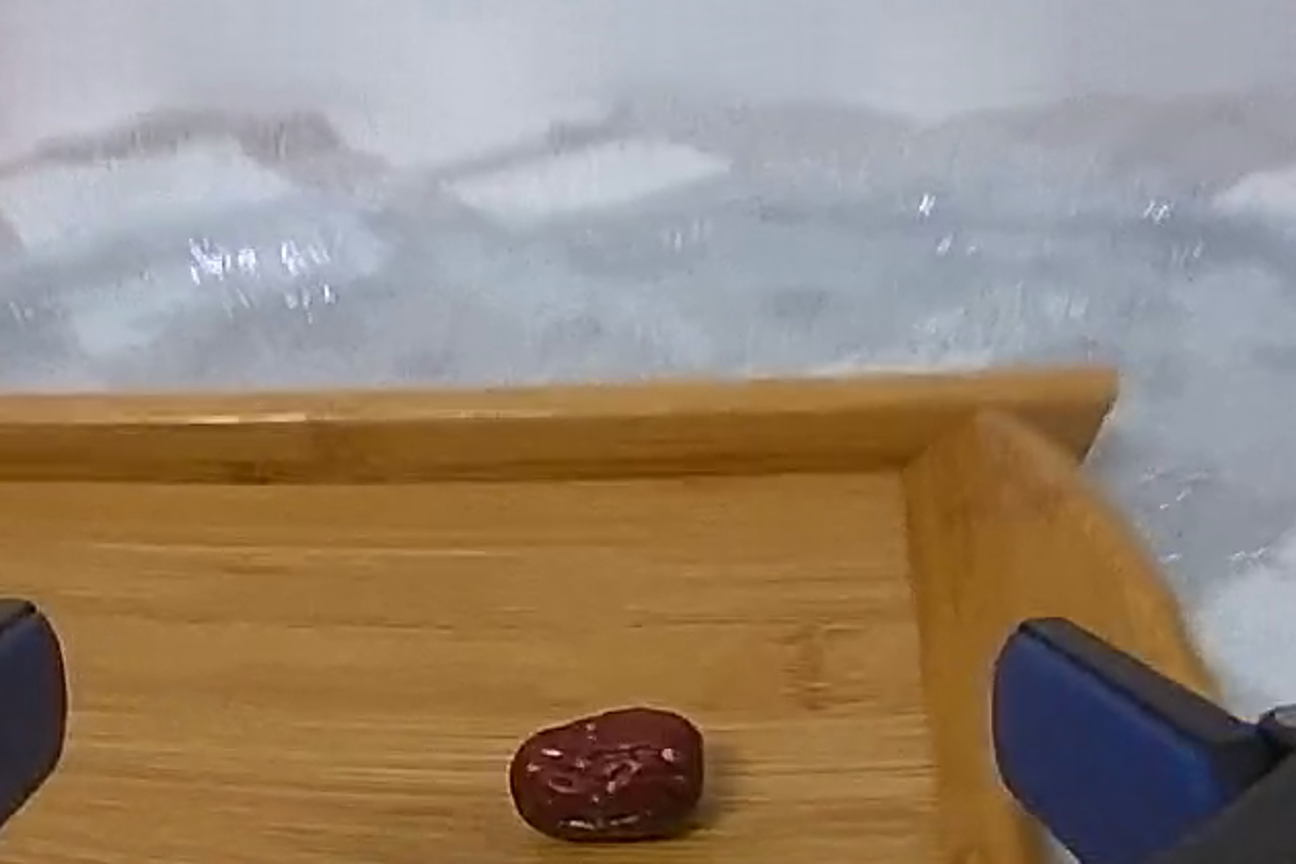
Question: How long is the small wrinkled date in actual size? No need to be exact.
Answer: 3cm

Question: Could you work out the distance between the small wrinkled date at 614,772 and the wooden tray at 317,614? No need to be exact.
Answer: 8cm

